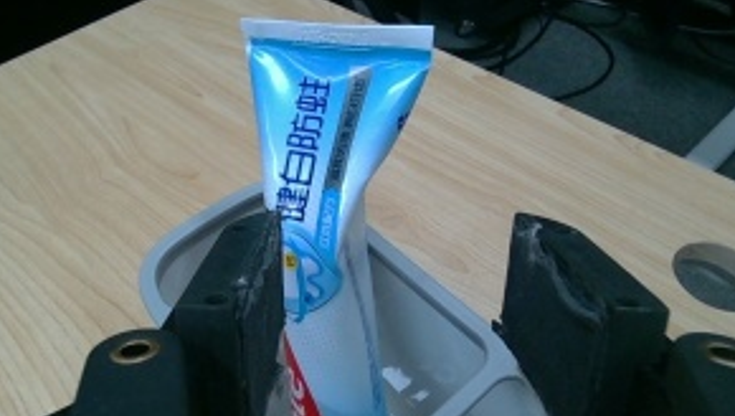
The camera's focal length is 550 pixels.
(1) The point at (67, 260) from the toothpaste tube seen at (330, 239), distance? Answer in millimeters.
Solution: Close to 250 mm.
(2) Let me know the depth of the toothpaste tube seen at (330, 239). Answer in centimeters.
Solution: Looks like 15.1 cm.
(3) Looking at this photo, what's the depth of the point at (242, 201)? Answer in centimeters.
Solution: Roughly 20.9 cm.
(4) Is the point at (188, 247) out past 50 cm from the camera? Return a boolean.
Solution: false
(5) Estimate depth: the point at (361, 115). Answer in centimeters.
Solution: Depth: 15.1 cm.
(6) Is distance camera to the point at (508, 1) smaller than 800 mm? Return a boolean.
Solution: false
